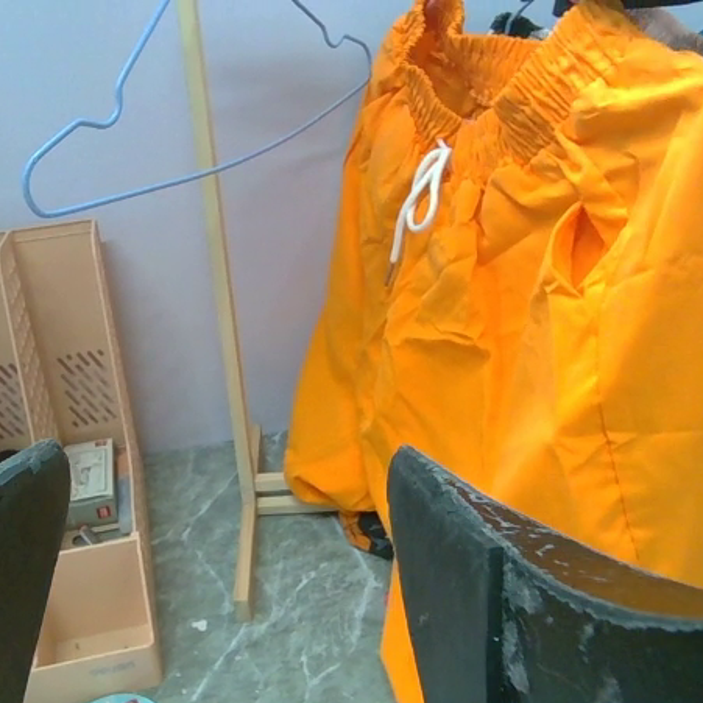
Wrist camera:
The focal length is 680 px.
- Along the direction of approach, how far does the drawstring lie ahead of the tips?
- 12.6 inches.
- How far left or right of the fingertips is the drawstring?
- 4.8 inches right.
